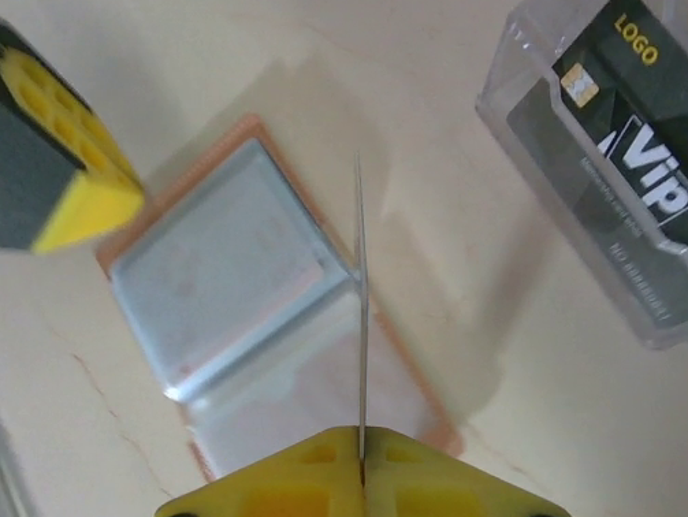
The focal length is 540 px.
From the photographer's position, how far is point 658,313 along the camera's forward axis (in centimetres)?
16.5

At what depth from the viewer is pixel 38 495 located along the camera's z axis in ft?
0.89

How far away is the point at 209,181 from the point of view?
0.749 ft

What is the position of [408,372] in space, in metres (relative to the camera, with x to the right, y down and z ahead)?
(0.024, 0.042, 0.196)

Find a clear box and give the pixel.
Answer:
[659,168]

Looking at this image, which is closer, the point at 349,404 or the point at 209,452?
the point at 349,404

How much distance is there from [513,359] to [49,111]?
0.17 metres

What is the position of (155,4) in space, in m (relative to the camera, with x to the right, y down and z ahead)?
(-0.089, -0.120, 0.256)

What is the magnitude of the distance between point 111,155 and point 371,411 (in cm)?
13.2

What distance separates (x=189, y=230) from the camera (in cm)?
22.7

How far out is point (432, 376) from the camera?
197 mm

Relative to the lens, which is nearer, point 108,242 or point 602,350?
point 602,350

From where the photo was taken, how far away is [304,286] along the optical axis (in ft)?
0.67

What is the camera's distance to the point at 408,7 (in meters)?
0.21

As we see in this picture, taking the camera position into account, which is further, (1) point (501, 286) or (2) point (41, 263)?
(2) point (41, 263)

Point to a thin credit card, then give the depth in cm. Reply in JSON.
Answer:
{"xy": [361, 305], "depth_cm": 20.5}

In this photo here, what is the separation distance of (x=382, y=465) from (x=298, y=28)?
19.8 cm

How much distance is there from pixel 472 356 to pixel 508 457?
37mm

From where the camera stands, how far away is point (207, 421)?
22.2cm
